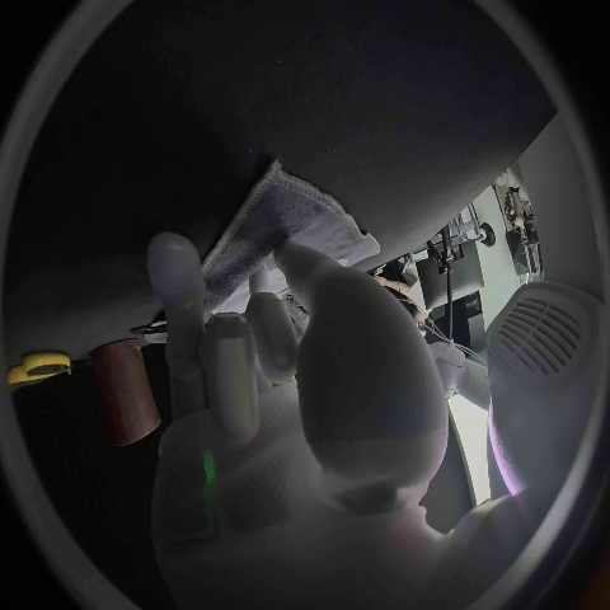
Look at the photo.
Distance of pixel (287, 178) relative to pixel (191, 223) (meters)? 0.046 meters
What's the spatial distance between pixel (385, 139) and pixel (211, 126) (meters)? 0.071 meters
Is pixel (325, 179) less than 0.1 meters away from where the picture was taken? Yes or no? yes
What distance is there between pixel (390, 164) and pixel (290, 174) (meters)? 0.058 meters
